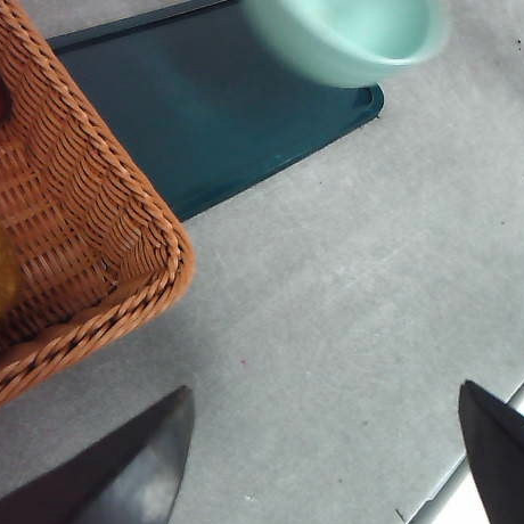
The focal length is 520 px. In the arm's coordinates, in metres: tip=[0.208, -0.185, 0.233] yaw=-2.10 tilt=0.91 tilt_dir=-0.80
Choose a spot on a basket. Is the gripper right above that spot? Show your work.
Basket: pixel (82, 228)
Going straight down, the gripper lands at: (213, 496)
Error right in the image ≈ -0.098 m
Error up in the image ≈ 0.146 m
Image right, in the arm's axes = (cos(yaw), sin(yaw)) = (cos(-2.10), sin(-2.10)) = (-0.505, -0.863)
Image up, in the arm's axes = (-sin(yaw), cos(yaw)) = (0.863, -0.505)
Move = error right · image right + error up · image up = -0.098 · (-0.505, -0.863) + 0.146 · (0.863, -0.505) = (0.175, 0.011) m
New position = tip + move = (0.208, -0.185) + (0.175, 0.011) = (0.383, -0.174) m
Distance to move = √(0.175² + 0.011²) = 0.175 m
Lined up (within 0.02 m)? 0.175 ≥ 0.02, so no
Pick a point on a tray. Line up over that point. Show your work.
Tray: pixel (219, 114)
Going straight down, the gripper lands at: (213, 496)
Error right in the image ≈ -0.027 m
Error up in the image ≈ 0.272 m
Image right, in the arm's axes = (cos(yaw), sin(yaw)) = (cos(-2.10), sin(-2.10)) = (-0.505, -0.863)
Image up, in the arm's axes = (-sin(yaw), cos(yaw)) = (0.863, -0.505)
Move = error right · image right + error up · image up = -0.027 · (-0.505, -0.863) + 0.272 · (0.863, -0.505) = (0.248, -0.114) m
New position = tip + move = (0.208, -0.185) + (0.248, -0.114) = (0.456, -0.299) m
Distance to move = √(0.248² + (-0.114)²) = 0.273 m
Lined up before moving (within 0.02 m)? 0.273 ≥ 0.02, so no
